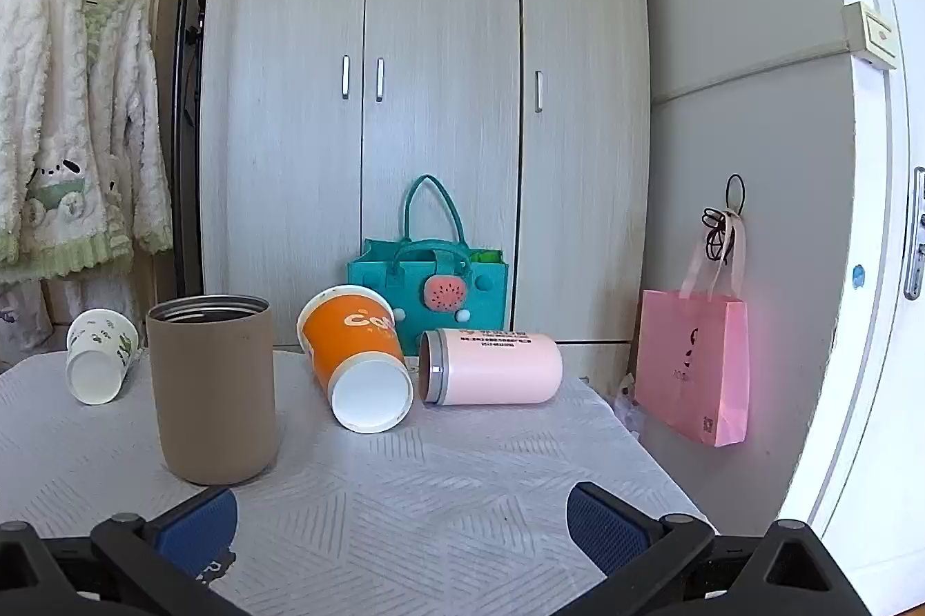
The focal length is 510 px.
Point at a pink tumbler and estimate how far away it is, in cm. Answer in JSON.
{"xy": [464, 366], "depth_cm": 39.5}
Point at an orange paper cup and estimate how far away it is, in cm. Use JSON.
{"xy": [346, 329], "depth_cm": 39.4}
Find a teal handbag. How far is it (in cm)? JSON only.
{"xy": [434, 285], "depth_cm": 91.3}
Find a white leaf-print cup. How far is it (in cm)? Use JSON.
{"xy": [104, 344], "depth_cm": 38.4}
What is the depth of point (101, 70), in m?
0.718
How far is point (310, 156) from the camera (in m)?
1.012
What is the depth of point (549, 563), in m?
0.242
